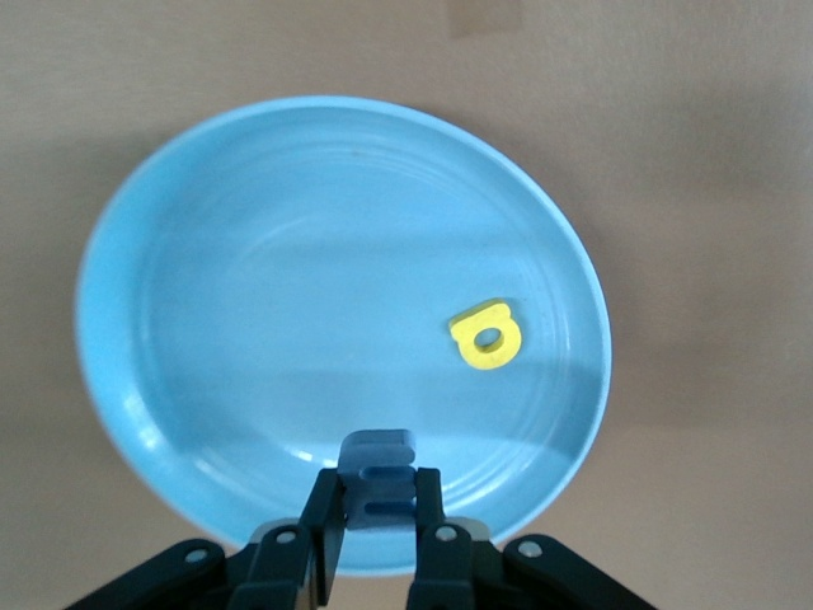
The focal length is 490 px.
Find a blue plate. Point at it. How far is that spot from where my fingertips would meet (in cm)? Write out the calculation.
Where the fingertips would meet: pixel (379, 496), depth ~ 16.4 cm
Blue plate: pixel (192, 318), depth ~ 19.9 cm
Ahead = object depth - fingertip depth = 19.9 - 16.4 = 3.5 cm
Right of the fingertips ~ -7.8 cm
Down from the fingertips ~ -5.9 cm
Distance = sqrt(ahead**2 + right**2 + down**2) = sqrt(3.5**2 + (-7.8)**2 + (-5.9)**2) = 10.4 cm
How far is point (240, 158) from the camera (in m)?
0.168
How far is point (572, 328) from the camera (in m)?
0.183
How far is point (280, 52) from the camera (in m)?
0.166
